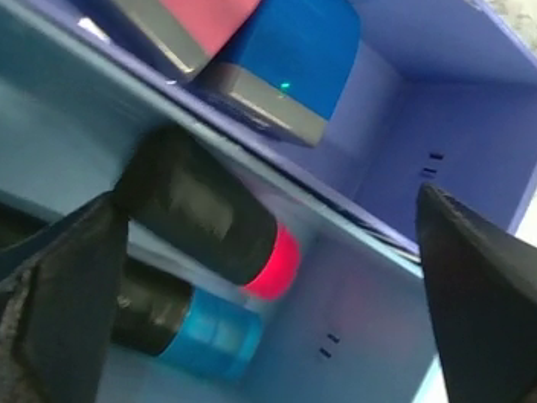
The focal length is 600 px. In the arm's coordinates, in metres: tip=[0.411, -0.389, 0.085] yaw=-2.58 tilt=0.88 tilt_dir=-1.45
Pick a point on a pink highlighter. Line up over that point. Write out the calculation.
Pink highlighter: pixel (208, 212)
Going straight down, the gripper lands at: (227, 183)
Offset right in the image ~ -0.006 m
Offset up in the image ~ -0.008 m
Image right, in the arm's axes = (cos(yaw), sin(yaw)) = (cos(-2.58), sin(-2.58)) = (-0.846, -0.533)
Image up, in the arm's axes = (-sin(yaw), cos(yaw)) = (0.533, -0.846)
Move = offset right * image right + offset up * image up = -0.006 * (-0.846, -0.533) + (-0.008) * (0.533, -0.846) = (0.001, 0.010) m
Target = tip + move = (0.411, -0.389) + (0.001, 0.010) = (0.412, -0.379) m
Distance to move = sqrt(0.001**2 + 0.010**2) = 0.010 m
Lined up to begin with (within 0.02 m)? 0.010 < 0.02, so yes
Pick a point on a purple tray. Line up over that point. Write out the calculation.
Purple tray: pixel (452, 118)
Going straight down, the gripper lands at: (227, 183)
Offset right in the image ~ 0.094 m
Offset up in the image ~ 0.013 m
Image right, in the arm's axes = (cos(yaw), sin(yaw)) = (cos(-2.58), sin(-2.58)) = (-0.846, -0.533)
Image up, in the arm's axes = (-sin(yaw), cos(yaw)) = (0.533, -0.846)
Move = offset right * image right + offset up * image up = 0.094 * (-0.846, -0.533) + 0.013 * (0.533, -0.846) = (-0.073, -0.061) m
Target = tip + move = (0.411, -0.389) + (-0.073, -0.061) = (0.338, -0.450) m
Distance to move = sqrt((-0.073)**2 + (-0.061)**2) = 0.095 m
Lined up to begin with (within 0.02 m)? 0.095 >= 0.02, so no
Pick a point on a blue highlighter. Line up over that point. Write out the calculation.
Blue highlighter: pixel (180, 321)
Going straight down, the gripper lands at: (227, 183)
Offset right in the image ~ -0.008 m
Offset up in the image ~ -0.050 m
Image right, in the arm's axes = (cos(yaw), sin(yaw)) = (cos(-2.58), sin(-2.58)) = (-0.846, -0.533)
Image up, in the arm's axes = (-sin(yaw), cos(yaw)) = (0.533, -0.846)
Move = offset right * image right + offset up * image up = -0.008 * (-0.846, -0.533) + (-0.050) * (0.533, -0.846) = (-0.020, 0.047) m
Target = tip + move = (0.411, -0.389) + (-0.020, 0.047) = (0.391, -0.342) m
Distance to move = sqrt((-0.020)**2 + 0.047**2) = 0.051 m
Lined up to begin with (within 0.02 m)? 0.051 >= 0.02, so no
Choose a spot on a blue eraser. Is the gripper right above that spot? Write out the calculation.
Blue eraser: pixel (284, 52)
Going straight down, the gripper lands at: (227, 183)
Offset right in the image ~ 0.027 m
Offset up in the image ~ 0.037 m
Image right, in the arm's axes = (cos(yaw), sin(yaw)) = (cos(-2.58), sin(-2.58)) = (-0.846, -0.533)
Image up, in the arm's axes = (-sin(yaw), cos(yaw)) = (0.533, -0.846)
Move = offset right * image right + offset up * image up = 0.027 * (-0.846, -0.533) + 0.037 * (0.533, -0.846) = (-0.003, -0.046) m
Target = tip + move = (0.411, -0.389) + (-0.003, -0.046) = (0.408, -0.435) m
Distance to move = sqrt((-0.003)**2 + (-0.046)**2) = 0.046 m
Lined up (within 0.02 m)? 0.046 >= 0.02, so no
